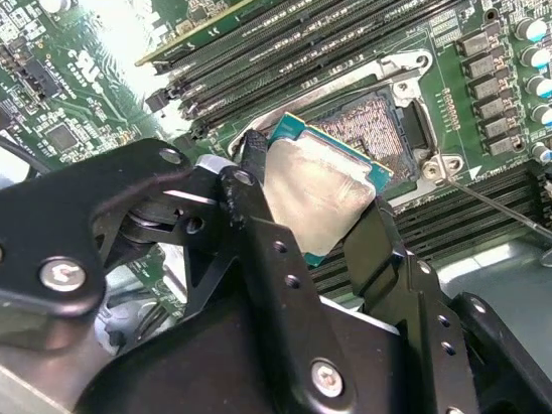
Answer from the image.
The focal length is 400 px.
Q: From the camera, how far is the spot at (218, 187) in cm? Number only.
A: 11.0
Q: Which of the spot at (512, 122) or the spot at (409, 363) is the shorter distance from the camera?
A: spot at (409, 363)
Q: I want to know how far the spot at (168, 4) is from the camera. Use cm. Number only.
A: 16.6
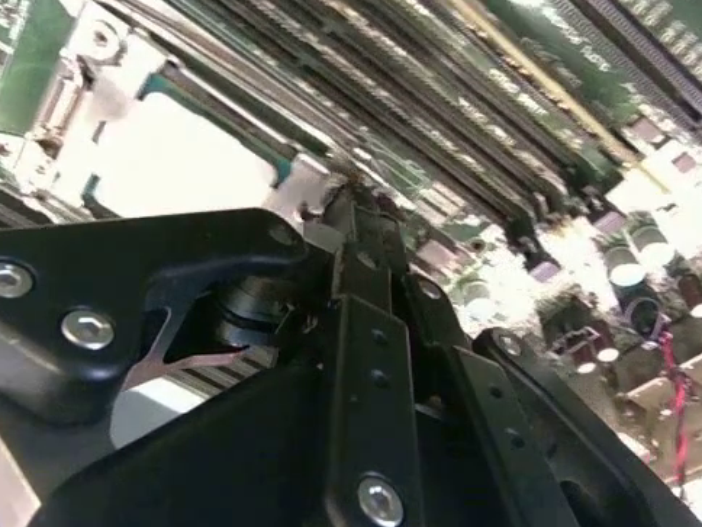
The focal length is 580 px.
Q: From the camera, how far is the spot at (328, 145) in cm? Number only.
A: 14.9
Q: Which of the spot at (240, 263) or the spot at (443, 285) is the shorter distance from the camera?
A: spot at (240, 263)
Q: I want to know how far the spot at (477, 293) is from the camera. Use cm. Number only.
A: 17.6
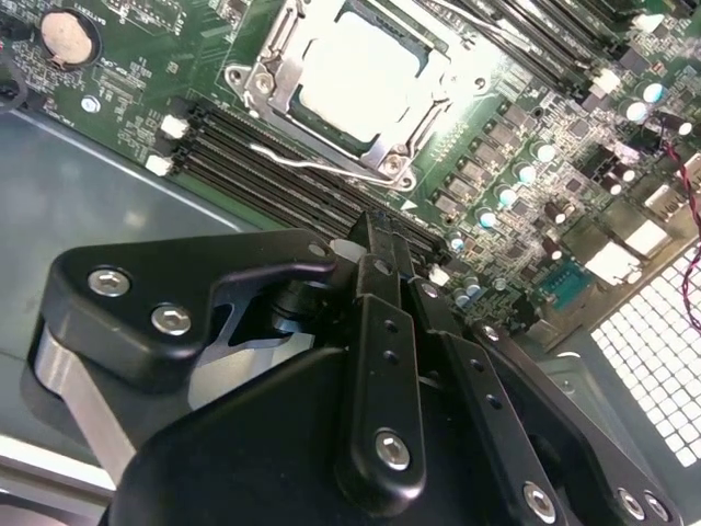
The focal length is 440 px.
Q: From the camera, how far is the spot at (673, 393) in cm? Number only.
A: 17.4
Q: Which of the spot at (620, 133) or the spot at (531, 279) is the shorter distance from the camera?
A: spot at (620, 133)
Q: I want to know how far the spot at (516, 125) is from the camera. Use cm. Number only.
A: 19.7
